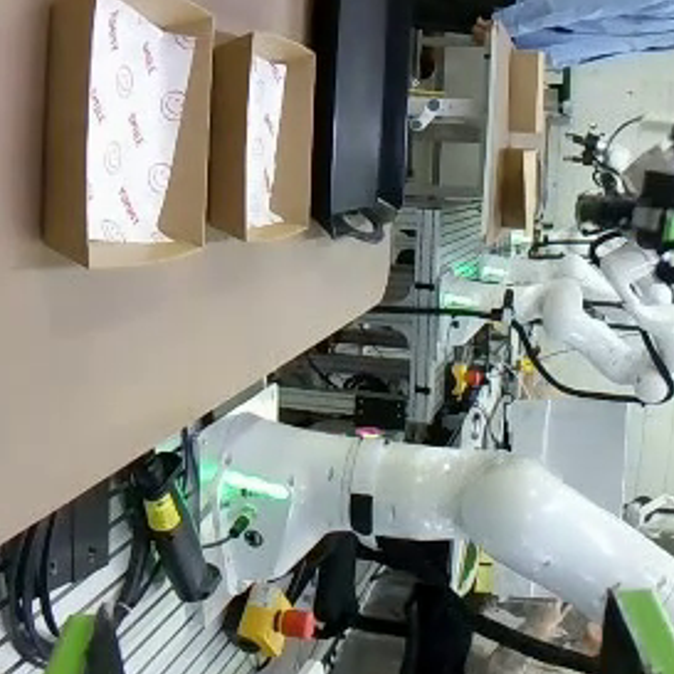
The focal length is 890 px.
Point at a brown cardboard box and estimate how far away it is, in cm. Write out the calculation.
Position in the image: (292, 156)
Endpoints: (258, 240), (265, 33)
Size in pixels = √((265 − 258)² + (240 − 33)²) = 207 px
Actual size ≈ 15.6 cm
Distance = focal length × actual size / size in pixels = 890 × 15.6 / 207 = 67.1 cm
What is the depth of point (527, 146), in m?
2.68
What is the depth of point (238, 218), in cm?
59.4
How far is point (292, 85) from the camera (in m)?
0.71
